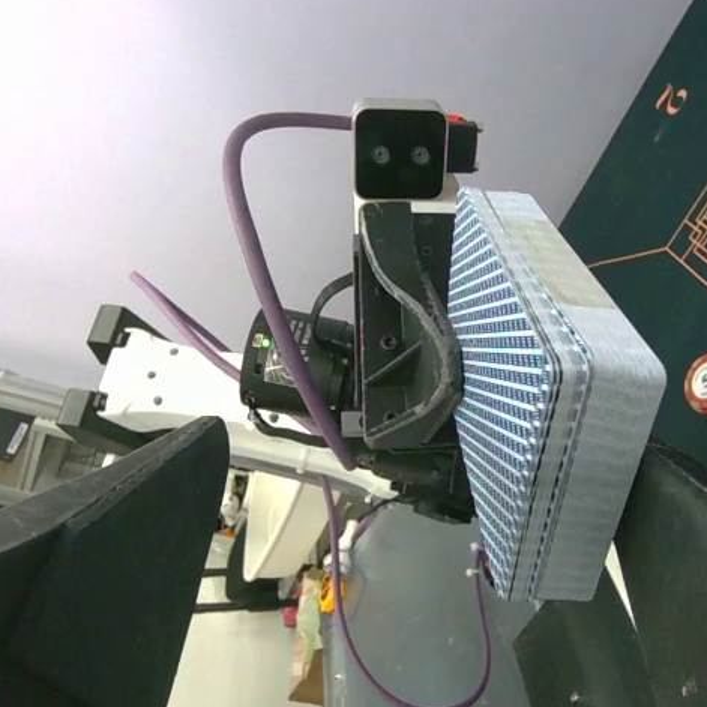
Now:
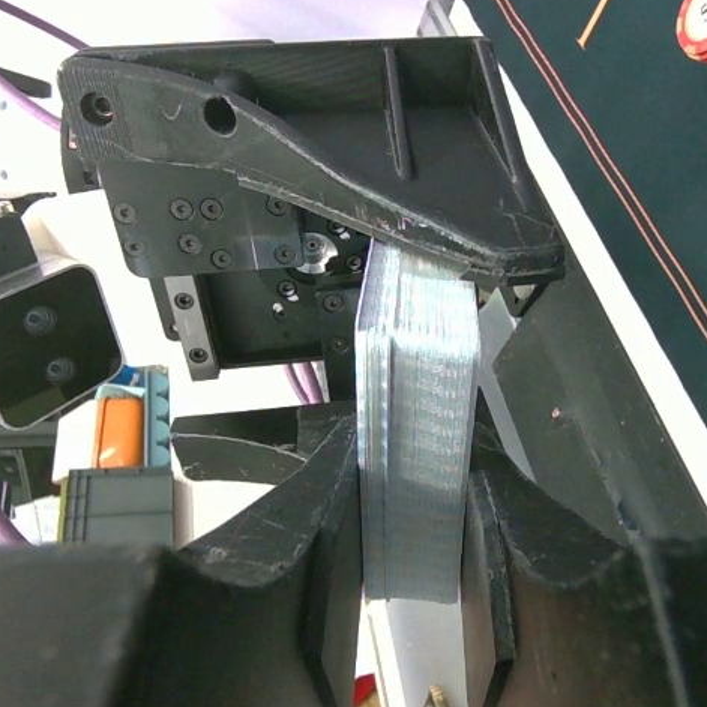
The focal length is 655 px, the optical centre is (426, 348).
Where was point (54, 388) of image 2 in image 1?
moved
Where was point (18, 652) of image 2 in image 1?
on the gripper
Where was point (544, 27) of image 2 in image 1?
hidden
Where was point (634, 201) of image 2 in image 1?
hidden
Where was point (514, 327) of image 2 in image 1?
[536, 609]
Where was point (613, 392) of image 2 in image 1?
[630, 681]
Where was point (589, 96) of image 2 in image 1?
hidden
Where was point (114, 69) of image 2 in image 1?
moved
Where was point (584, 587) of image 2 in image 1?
on the gripper
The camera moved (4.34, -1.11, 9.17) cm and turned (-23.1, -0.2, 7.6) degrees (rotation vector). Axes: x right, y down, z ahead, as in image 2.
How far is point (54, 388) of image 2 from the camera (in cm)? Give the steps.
Same point in image 1: it moved, so can't triangulate
Estimated depth ≈ 19.8 cm
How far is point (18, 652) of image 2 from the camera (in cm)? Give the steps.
Same point in image 1: it moves with the camera, so can't triangulate
Estimated depth ≈ 3.0 cm
